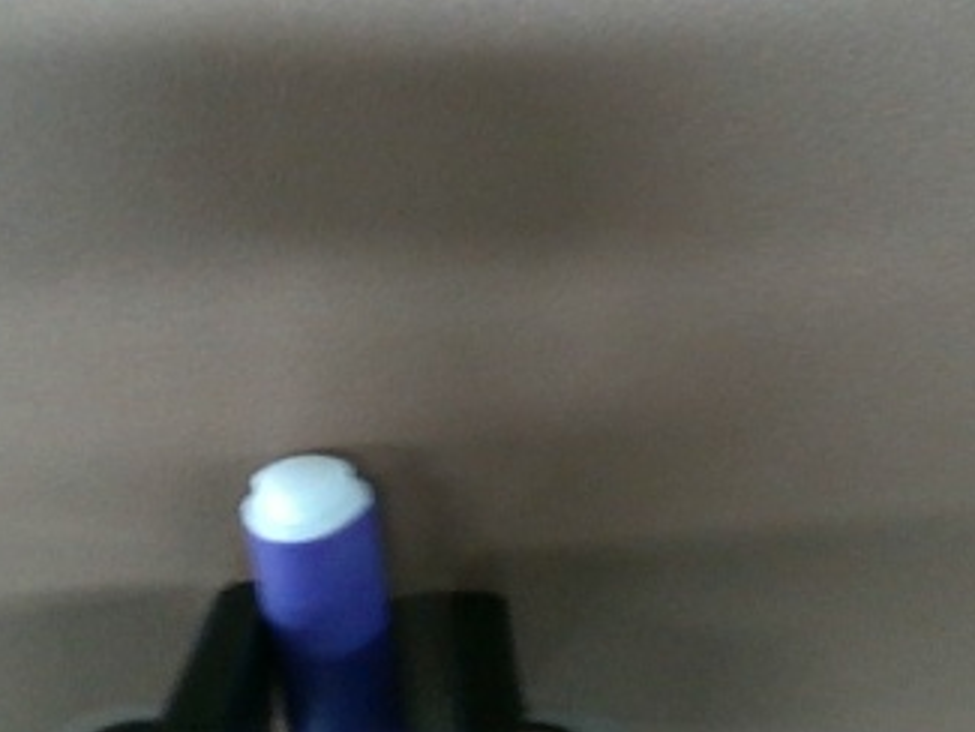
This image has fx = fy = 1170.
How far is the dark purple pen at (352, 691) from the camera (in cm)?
14.4
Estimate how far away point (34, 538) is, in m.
0.14
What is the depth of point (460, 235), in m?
0.13
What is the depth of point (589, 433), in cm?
13.9
